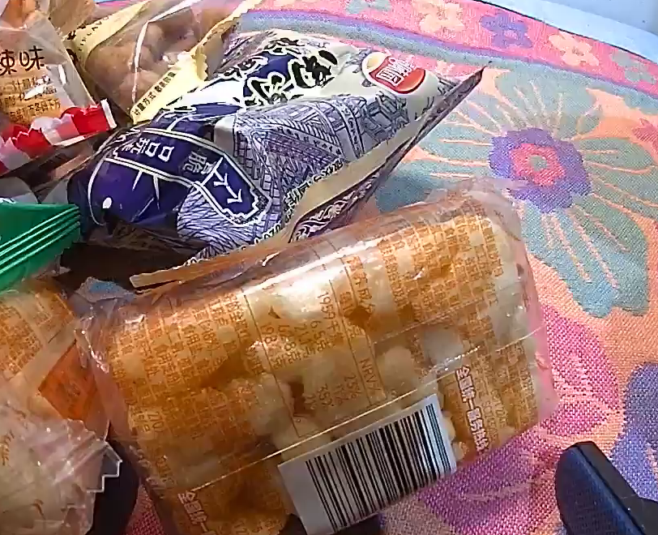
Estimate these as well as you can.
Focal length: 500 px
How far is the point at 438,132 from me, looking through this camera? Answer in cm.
16.6 cm.
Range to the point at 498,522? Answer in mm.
About 87 mm from the camera.
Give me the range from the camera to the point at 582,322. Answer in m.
Somewhere near 0.116 m.
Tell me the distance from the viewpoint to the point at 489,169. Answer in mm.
I'd estimate 153 mm.
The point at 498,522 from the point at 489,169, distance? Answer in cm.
I get 10.8 cm.
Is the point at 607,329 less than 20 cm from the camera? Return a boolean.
true
